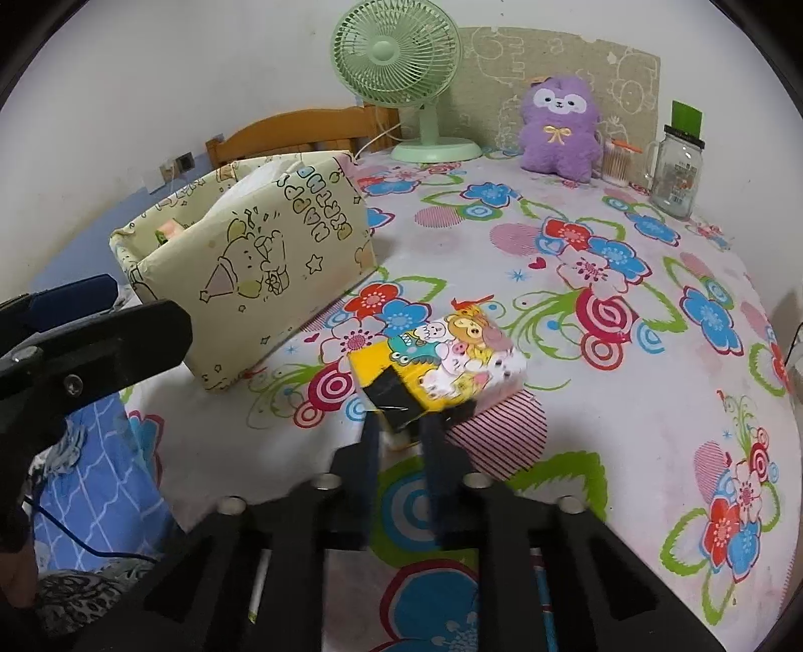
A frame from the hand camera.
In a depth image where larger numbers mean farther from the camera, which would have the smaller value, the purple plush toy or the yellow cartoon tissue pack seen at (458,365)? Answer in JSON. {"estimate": "the yellow cartoon tissue pack"}
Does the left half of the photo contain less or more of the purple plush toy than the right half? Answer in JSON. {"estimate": "less"}
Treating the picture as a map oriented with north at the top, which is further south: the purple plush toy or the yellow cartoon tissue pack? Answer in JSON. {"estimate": "the yellow cartoon tissue pack"}
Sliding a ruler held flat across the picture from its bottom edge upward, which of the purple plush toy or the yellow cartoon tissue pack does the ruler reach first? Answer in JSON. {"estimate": "the yellow cartoon tissue pack"}
